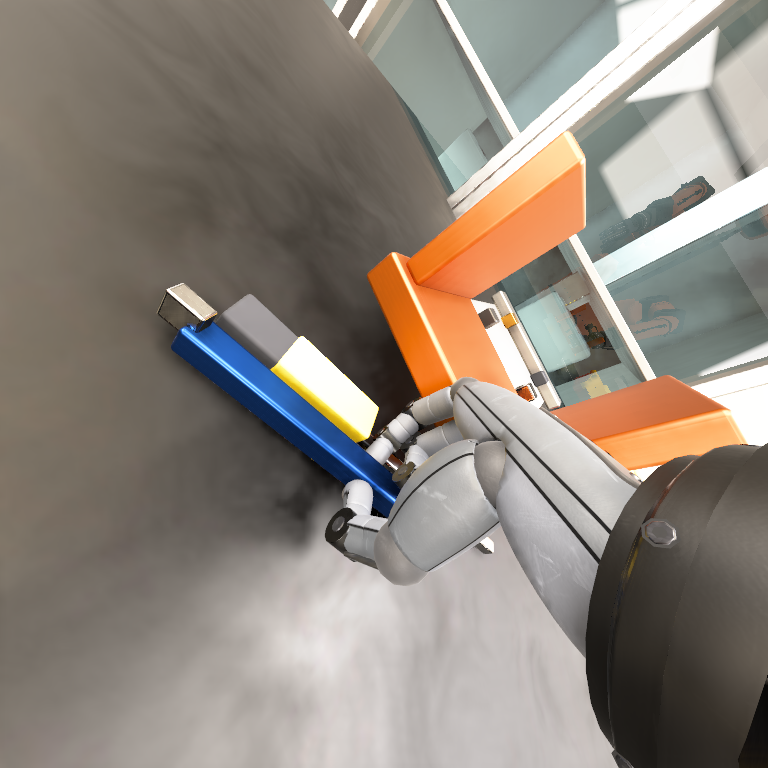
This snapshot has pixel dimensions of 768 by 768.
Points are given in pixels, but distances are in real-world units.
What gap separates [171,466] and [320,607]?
0.078m

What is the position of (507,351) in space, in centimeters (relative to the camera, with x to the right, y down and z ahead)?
(13.8, -3.6, 32.5)

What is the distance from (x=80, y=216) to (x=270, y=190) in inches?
4.68

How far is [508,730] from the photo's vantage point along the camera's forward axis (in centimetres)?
16.1

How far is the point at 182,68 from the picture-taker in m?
0.180

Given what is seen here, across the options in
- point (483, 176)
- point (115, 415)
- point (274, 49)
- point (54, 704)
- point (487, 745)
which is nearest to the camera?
point (54, 704)

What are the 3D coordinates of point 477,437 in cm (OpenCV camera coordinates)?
(2.8, 1.6, 8.8)

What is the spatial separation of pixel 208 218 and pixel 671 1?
78.2 centimetres

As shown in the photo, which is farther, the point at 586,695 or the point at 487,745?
the point at 586,695

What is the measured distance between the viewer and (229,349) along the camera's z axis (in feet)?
0.367

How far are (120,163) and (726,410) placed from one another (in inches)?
10.40

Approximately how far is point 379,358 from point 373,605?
0.144 metres

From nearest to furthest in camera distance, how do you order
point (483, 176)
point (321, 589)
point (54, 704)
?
point (54, 704) → point (321, 589) → point (483, 176)

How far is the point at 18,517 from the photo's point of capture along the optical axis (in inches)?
2.79

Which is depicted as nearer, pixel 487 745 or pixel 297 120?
pixel 487 745

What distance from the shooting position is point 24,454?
75 millimetres

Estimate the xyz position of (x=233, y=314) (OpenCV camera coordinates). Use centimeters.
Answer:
(-5.9, -2.7, 11.4)

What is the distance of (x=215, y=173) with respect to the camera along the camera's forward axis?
0.165 metres

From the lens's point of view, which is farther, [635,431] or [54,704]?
[635,431]

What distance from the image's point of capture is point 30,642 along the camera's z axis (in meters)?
0.065

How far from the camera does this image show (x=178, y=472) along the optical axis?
3.85 inches

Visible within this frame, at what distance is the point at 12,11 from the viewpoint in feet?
0.386

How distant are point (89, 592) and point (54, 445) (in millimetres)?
40
